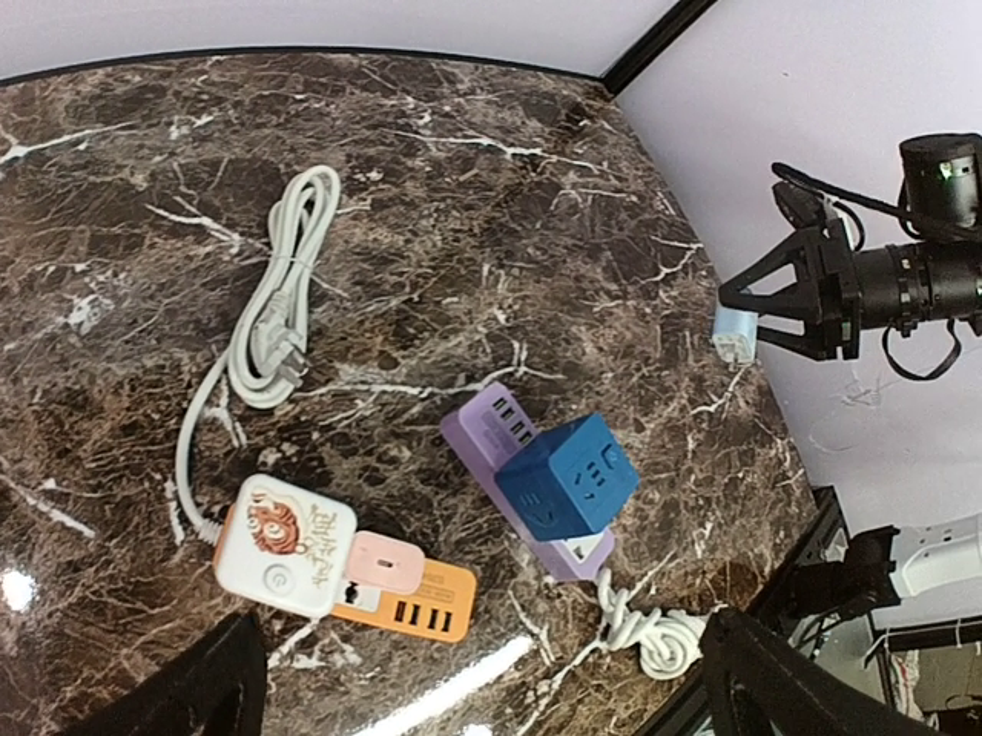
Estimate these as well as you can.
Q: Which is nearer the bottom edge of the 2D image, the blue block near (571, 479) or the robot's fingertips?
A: the robot's fingertips
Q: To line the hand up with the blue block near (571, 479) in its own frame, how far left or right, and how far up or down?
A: right: 5.2 cm, then down: 9.7 cm
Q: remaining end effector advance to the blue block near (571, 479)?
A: 19.1 cm
